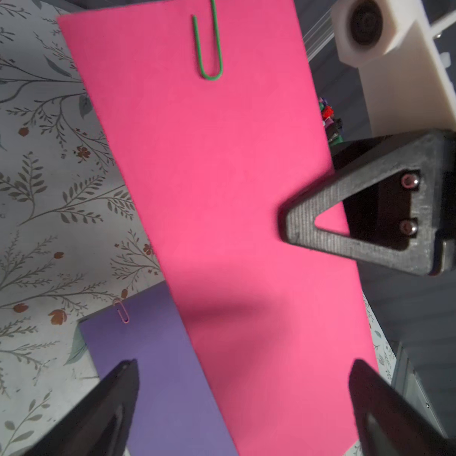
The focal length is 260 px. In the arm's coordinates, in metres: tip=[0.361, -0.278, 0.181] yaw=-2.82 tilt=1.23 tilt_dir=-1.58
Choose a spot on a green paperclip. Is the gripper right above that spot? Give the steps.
Green paperclip: pixel (208, 47)
Going straight down, the gripper lands at: (209, 377)
Offset right in the picture ≈ -0.054 m
Offset up in the picture ≈ 0.091 m
Picture right, in the arm's axes = (cos(yaw), sin(yaw)) = (cos(-2.82), sin(-2.82)) = (-0.949, -0.316)
Picture up, in the arm's axes = (-sin(yaw), cos(yaw)) = (0.316, -0.949)
Move = offset right × picture right + offset up × picture up = -0.054 × (-0.949, -0.316) + 0.091 × (0.316, -0.949) = (0.080, -0.069) m
Target = tip + move = (0.361, -0.278) + (0.080, -0.069) = (0.441, -0.347) m
Length of the move = √(0.080² + (-0.069)²) = 0.106 m
Lined up (within 0.02 m)? 0.106 ≥ 0.02, so no
